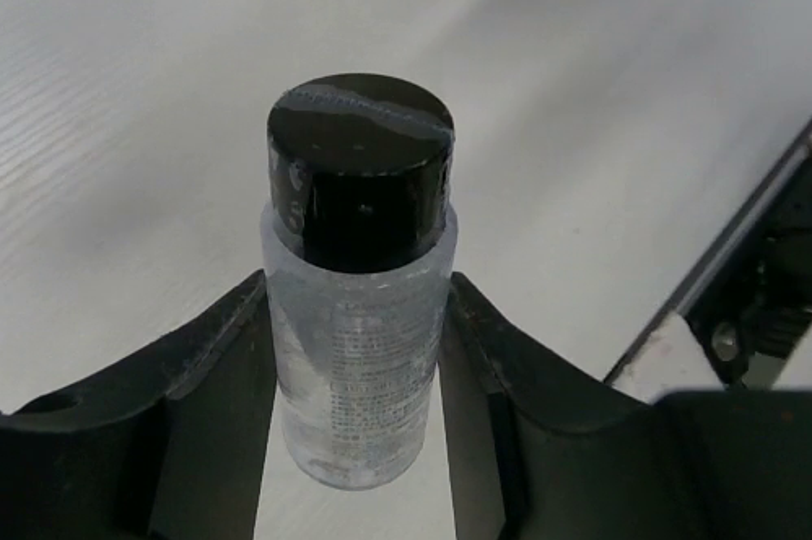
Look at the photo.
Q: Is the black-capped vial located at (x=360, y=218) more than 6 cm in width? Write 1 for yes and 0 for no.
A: 0
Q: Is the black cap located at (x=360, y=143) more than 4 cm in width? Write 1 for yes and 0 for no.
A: 0
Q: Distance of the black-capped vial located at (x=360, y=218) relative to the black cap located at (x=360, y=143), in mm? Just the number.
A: 11
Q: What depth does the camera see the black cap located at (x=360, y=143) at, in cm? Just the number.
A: 9.7
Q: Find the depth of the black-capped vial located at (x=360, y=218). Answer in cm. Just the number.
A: 9.7
